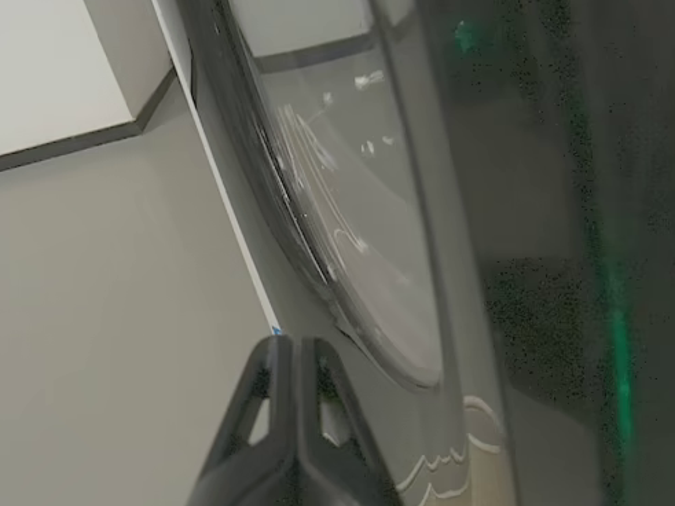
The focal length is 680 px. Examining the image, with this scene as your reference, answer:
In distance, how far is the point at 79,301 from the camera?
99.1 centimetres

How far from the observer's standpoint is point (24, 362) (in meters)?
0.886

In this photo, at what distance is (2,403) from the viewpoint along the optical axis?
0.814 metres

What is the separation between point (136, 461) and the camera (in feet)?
2.253

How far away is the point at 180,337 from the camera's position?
0.851 meters

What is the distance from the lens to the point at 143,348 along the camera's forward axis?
85.4 centimetres

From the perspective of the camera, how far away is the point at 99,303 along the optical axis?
0.971 metres

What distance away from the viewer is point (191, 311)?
35.53 inches
